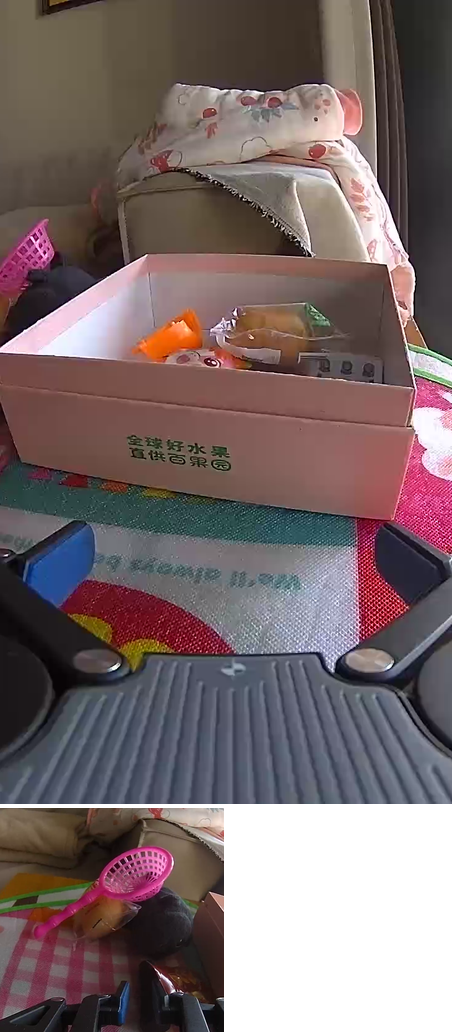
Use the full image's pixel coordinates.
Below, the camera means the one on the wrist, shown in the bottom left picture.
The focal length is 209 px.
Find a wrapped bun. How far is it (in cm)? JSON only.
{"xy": [102, 921], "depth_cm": 20.2}
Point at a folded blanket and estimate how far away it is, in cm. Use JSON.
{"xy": [13, 834], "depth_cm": 43.0}
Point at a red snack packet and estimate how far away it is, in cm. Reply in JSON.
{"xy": [180, 980], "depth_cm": 19.3}
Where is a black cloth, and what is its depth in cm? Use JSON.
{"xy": [161, 924], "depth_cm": 20.4}
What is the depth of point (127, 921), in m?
0.22
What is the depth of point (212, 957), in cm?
23.1
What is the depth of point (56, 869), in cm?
51.4
